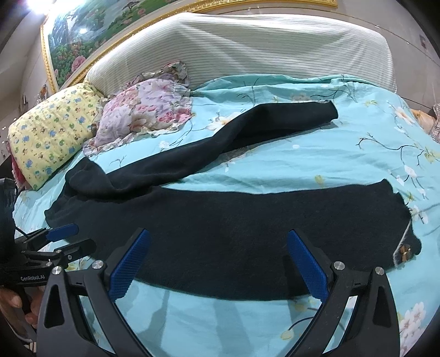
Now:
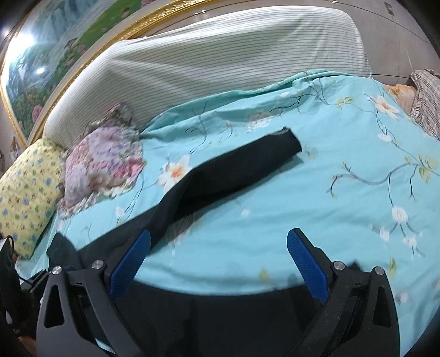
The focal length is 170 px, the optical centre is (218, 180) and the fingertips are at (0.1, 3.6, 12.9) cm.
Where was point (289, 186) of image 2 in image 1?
[328, 136]
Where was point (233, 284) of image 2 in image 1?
[291, 186]
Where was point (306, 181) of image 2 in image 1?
[340, 136]
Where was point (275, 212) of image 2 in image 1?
[319, 148]
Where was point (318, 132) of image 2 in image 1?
[348, 114]
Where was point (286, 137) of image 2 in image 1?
[328, 105]
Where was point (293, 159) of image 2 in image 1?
[330, 124]
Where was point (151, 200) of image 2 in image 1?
[202, 136]
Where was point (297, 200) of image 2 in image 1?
[334, 145]
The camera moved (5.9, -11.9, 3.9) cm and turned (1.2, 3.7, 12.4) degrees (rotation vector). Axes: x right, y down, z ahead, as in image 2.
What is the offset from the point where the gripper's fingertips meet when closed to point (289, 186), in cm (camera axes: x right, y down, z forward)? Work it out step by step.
Match in image 1: (328, 136)
Lens distortion: too large to triangulate
Depth ≈ 22.2 cm
Right of the camera ≈ 9.9 cm
Down from the camera ≈ 0.8 cm
Offset = (right, down, depth) - fingertips = (9.9, 0.8, 22.2) - (0.1, 3.6, 12.9) = (9.8, -2.8, 9.3) cm
Between the fingers? no
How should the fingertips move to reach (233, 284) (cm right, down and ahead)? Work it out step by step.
Match in image 1: (291, 186)
Lens distortion: too large to triangulate
Depth ≈ 15.8 cm
Right of the camera ≈ 1.7 cm
Down from the camera ≈ 11.2 cm
Offset = (right, down, depth) - fingertips = (1.7, 11.2, 15.8) - (0.1, 3.6, 12.9) = (1.6, 7.6, 2.9) cm
Between the fingers? no
